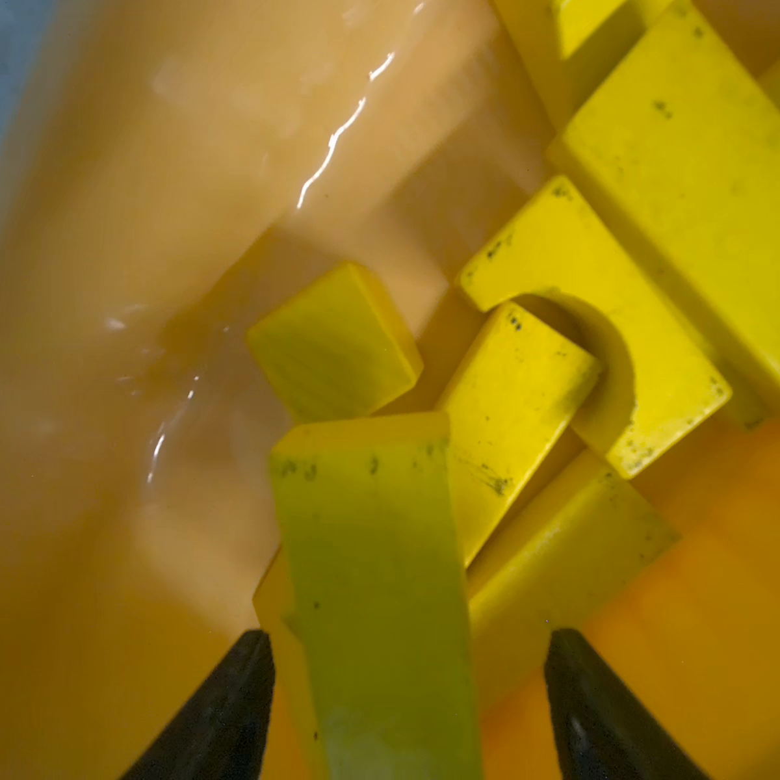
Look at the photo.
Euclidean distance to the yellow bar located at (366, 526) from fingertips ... 4.0 centimetres.
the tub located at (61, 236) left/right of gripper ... Left.
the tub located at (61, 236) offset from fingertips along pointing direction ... 1.2 centimetres.
